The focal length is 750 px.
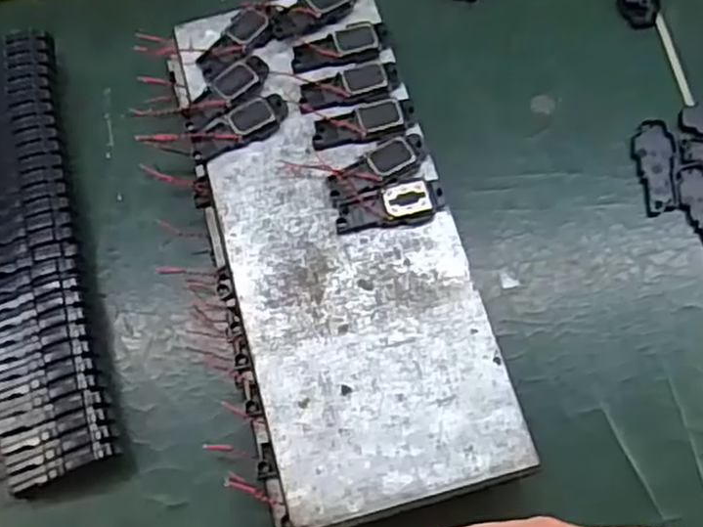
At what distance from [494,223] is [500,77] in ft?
0.223

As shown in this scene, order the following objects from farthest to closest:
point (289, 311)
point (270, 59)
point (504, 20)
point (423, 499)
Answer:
point (504, 20) > point (270, 59) > point (289, 311) > point (423, 499)

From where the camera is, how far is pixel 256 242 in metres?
0.260

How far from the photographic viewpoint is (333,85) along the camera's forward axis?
0.281 metres

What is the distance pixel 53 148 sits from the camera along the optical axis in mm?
294

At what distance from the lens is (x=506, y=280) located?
0.920 ft

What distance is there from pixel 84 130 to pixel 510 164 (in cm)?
17.6

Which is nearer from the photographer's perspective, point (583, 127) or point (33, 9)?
point (583, 127)

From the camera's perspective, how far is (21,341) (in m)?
0.268

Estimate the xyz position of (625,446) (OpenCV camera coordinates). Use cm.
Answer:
(9.5, 6.3, 25.5)

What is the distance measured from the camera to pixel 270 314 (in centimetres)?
25.1

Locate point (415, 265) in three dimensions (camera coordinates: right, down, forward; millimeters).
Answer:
(22, 1, 255)

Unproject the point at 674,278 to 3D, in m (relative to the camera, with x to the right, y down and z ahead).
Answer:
(0.121, 0.006, 0.278)

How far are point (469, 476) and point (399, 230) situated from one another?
0.281 ft

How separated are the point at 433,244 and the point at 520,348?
5.2 cm

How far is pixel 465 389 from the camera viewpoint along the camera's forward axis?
0.239 m

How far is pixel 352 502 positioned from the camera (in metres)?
0.228

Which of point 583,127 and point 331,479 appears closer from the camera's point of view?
point 331,479

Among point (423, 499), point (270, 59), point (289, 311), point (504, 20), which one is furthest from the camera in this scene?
point (504, 20)

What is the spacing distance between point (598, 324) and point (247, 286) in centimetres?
12.8

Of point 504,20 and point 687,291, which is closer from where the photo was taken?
point 687,291

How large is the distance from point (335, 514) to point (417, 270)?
0.276 feet

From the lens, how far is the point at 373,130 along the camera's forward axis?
0.893ft
